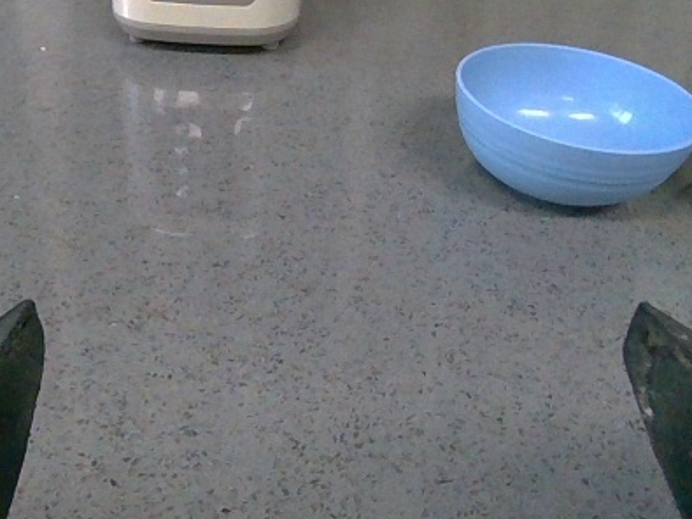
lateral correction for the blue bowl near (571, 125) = right
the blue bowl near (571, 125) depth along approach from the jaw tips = 12.6 inches
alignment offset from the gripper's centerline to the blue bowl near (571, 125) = right: 7.4 inches and down: 4.7 inches
